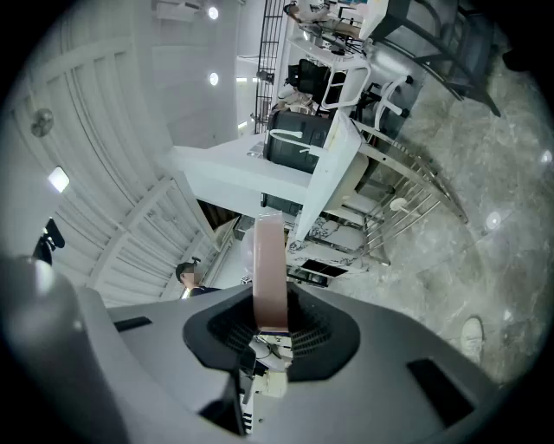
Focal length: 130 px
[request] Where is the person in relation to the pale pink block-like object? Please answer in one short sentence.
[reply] The person is to the left of the pale pink block-like object.
[request] Depth reading at the point at (270, 265)? Measure in cm. Answer in JSON.
[reply] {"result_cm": 9.5}
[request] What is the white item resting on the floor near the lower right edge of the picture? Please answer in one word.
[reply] Shoe
[request] The spot at (236, 334) and the spot at (275, 153): which is further from the camera? Answer in JSON.
[reply] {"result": "spot at (275, 153)"}
[request] How long would a straight line from the point at (270, 265) to the spot at (283, 170) be? Measure in cm. Answer in JSON.
[reply] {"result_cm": 127.8}
[request] Is the spot at (266, 270) nearer the camera than the spot at (200, 162), or is it the reverse? Answer in JSON.
[reply] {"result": "spot at (266, 270)"}
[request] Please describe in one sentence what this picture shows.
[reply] A wide-angle, sideways view from a gripper shows a cluttered indoor space with white furniture, chairs, a shiny floor and a person in a cap in the background, with a pale pink block-like object at the gripper.
